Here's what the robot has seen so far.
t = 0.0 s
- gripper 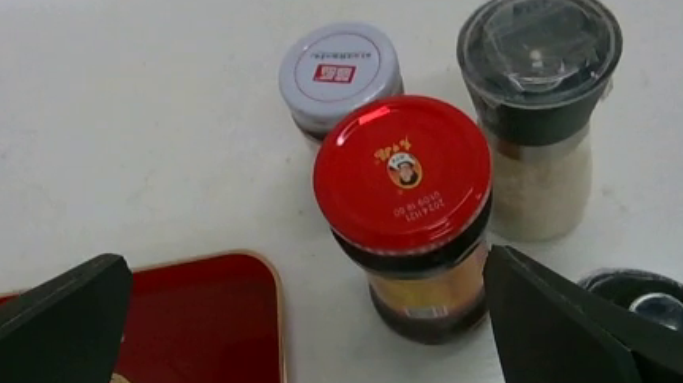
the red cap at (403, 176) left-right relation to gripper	right
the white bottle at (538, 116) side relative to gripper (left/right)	right
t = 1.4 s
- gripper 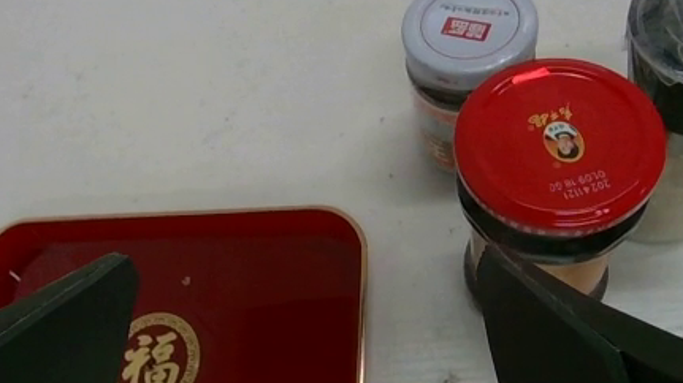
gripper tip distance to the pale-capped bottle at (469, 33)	17 centimeters
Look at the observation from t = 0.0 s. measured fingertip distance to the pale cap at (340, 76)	18 centimeters
